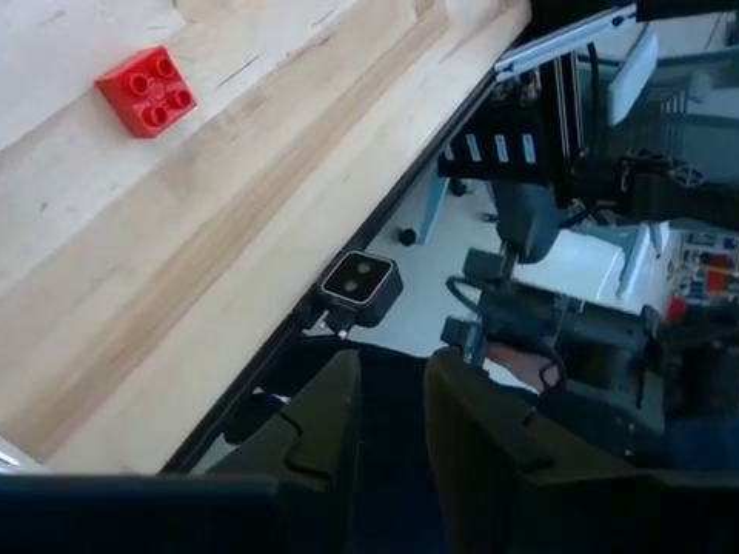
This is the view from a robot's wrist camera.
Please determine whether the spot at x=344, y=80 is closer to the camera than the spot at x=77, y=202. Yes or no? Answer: no
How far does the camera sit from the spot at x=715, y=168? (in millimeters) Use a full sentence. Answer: The spot at x=715, y=168 lies at roughly 1587 mm from the camera.
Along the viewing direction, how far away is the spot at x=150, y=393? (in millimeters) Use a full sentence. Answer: Relative to the camera, the spot at x=150, y=393 sits at a depth of 279 mm.
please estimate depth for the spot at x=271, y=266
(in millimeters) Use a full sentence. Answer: The distance between the lens and the spot at x=271, y=266 is 335 mm.
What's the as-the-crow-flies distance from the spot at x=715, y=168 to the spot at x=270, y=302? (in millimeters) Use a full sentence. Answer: The straight-line distance between the spot at x=715, y=168 and the spot at x=270, y=302 is 1722 mm.
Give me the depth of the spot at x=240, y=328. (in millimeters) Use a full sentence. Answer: The z-distance from the camera to the spot at x=240, y=328 is 324 mm.
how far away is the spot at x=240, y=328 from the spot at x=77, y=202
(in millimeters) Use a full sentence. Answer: From the spot at x=77, y=202 to the spot at x=240, y=328 it is 129 mm.
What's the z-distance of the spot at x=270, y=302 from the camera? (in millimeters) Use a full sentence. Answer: In camera coordinates, the spot at x=270, y=302 has a depth of 340 mm.
